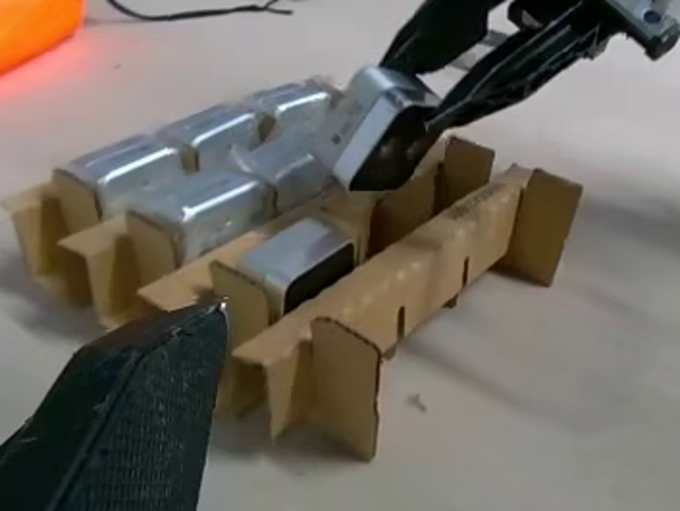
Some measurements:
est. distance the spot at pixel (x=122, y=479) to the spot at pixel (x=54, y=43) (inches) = 21
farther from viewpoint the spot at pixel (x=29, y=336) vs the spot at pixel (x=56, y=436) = spot at pixel (x=29, y=336)
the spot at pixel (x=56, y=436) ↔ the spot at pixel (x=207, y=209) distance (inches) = 8
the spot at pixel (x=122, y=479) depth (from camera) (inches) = 3
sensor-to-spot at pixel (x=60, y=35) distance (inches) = 21
